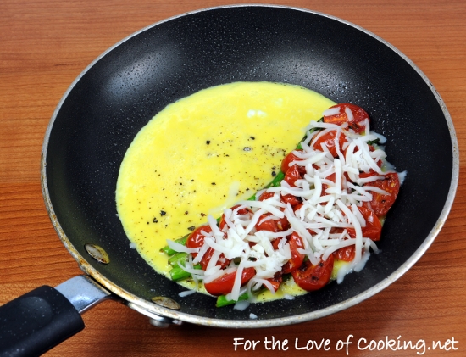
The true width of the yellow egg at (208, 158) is 5.4 inches.
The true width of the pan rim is 7.2 inches.
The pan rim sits 12.1 inches from the camera.
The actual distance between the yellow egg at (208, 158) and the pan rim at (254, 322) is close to 5.4 inches.
